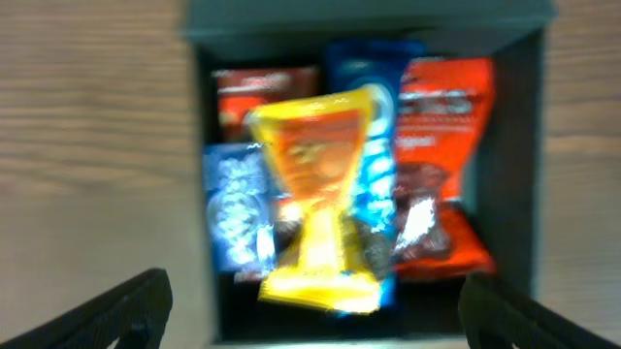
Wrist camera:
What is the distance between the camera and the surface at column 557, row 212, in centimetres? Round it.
26
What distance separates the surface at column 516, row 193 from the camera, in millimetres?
195
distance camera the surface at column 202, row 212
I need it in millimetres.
181
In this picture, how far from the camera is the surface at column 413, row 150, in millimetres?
206
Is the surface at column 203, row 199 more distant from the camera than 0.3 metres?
Nope.
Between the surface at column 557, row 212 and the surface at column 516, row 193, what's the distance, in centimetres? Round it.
10
